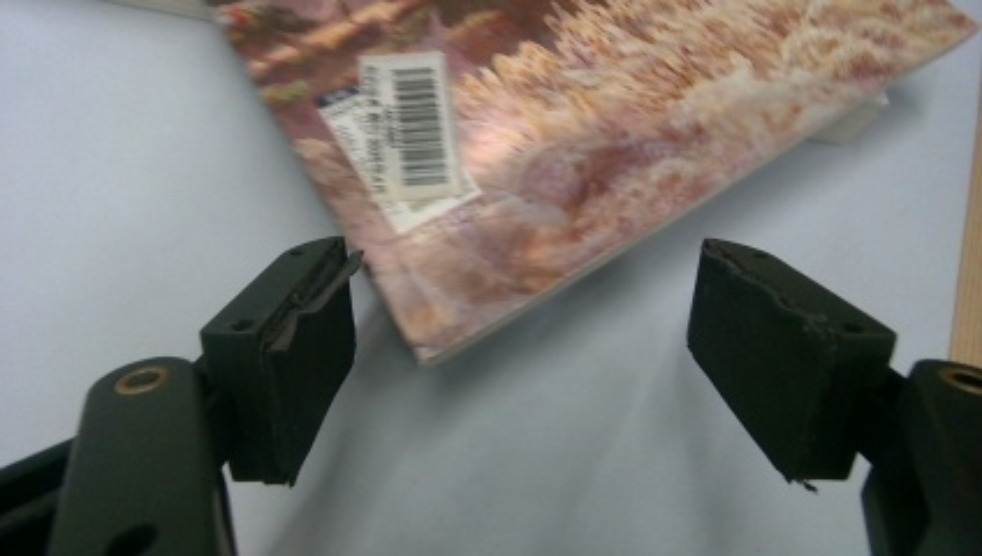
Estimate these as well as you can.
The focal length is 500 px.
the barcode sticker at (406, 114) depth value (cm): 11.2
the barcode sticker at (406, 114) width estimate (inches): 0.8
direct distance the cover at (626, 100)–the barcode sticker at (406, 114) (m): 0.051
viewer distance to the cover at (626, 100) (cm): 11.7
